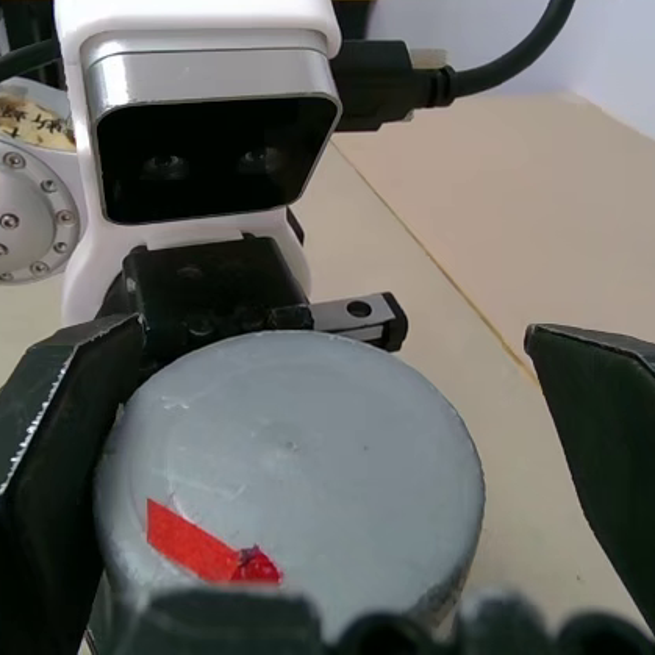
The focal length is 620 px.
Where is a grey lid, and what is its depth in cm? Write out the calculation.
Location: (288, 469)
Edge pixels: (105, 447), (481, 511)
Size in pixels = √((481 − 105)² + (511 − 447)²) = 381 px
True size ≈ 4.8 cm
Distance from the camera = focal length × true size ÷ size in pixels = 620 × 4.8 ÷ 381 = 7.8 cm
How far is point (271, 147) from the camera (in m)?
0.113
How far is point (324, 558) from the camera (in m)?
0.066
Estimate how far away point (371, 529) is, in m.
0.069
